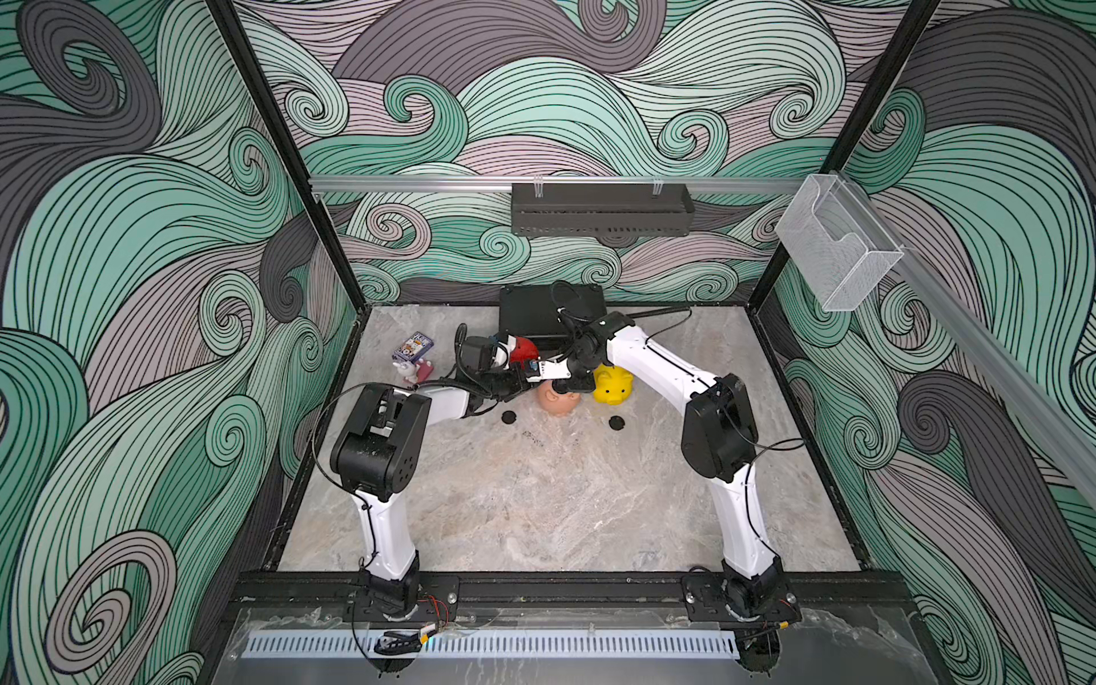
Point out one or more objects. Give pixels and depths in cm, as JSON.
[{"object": "clear plastic holder", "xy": [823, 233], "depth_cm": 84.1}, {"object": "card box", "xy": [412, 349], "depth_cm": 110.5}]
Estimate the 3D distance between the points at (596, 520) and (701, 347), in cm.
56.4
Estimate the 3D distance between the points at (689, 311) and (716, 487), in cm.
26.3
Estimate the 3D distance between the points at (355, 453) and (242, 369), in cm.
44.5
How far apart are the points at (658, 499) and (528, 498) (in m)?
0.273
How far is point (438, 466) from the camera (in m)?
0.918
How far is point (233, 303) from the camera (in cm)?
76.7
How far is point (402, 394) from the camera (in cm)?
57.9
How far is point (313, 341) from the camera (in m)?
1.035
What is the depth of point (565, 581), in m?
0.780
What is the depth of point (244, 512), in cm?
79.2
